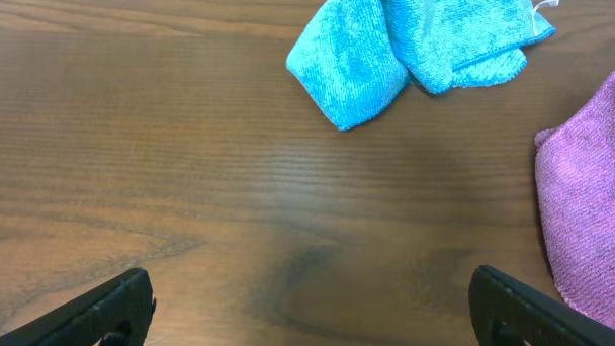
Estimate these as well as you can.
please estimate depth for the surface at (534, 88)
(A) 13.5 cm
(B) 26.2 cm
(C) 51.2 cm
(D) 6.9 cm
(B)
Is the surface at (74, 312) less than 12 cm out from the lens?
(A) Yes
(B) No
(A)
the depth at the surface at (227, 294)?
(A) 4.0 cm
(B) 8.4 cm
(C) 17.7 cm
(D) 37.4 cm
(C)
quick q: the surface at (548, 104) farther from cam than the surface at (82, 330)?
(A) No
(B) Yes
(B)
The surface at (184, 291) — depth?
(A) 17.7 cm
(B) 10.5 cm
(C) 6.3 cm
(A)
